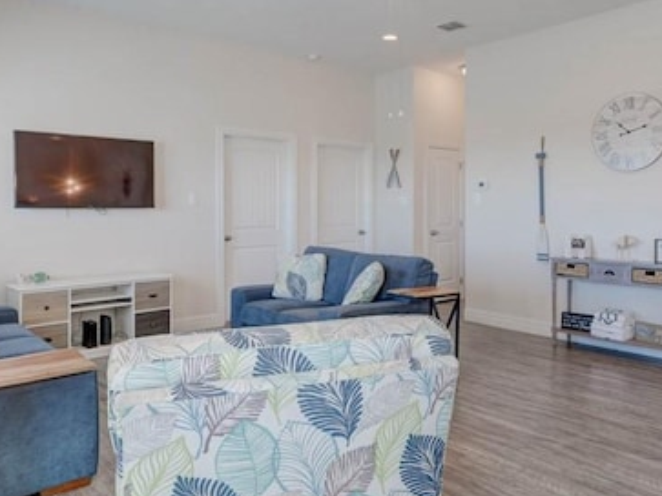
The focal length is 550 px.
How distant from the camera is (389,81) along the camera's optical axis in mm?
6961

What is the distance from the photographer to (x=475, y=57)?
18.8 ft

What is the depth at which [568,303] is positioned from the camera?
4.98 metres

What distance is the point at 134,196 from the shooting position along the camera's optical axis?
540 centimetres

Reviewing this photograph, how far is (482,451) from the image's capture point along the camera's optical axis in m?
2.86

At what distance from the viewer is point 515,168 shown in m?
5.41

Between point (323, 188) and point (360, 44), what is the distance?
1842 mm

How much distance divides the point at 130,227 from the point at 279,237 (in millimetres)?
1672

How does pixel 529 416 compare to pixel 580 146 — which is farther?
pixel 580 146

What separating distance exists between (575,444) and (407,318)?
162cm

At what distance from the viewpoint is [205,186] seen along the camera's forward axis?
5.89 metres

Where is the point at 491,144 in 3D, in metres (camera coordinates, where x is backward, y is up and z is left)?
(-5.63, 1.11, -1.72)

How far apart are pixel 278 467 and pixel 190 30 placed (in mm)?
4906

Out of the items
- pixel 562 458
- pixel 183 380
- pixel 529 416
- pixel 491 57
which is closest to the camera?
pixel 183 380

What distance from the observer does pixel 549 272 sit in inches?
203

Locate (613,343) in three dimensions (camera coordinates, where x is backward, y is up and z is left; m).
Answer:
(-4.44, -0.81, -2.40)

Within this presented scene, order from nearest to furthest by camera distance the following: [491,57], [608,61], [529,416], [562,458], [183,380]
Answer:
[183,380]
[562,458]
[529,416]
[608,61]
[491,57]

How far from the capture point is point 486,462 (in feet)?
8.98

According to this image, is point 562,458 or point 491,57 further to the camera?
point 491,57

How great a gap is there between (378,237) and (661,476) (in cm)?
498

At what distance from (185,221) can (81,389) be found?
10.7ft

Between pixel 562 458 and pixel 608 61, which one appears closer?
pixel 562 458

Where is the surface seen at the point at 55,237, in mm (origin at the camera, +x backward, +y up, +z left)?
(-5080, 106, 2344)
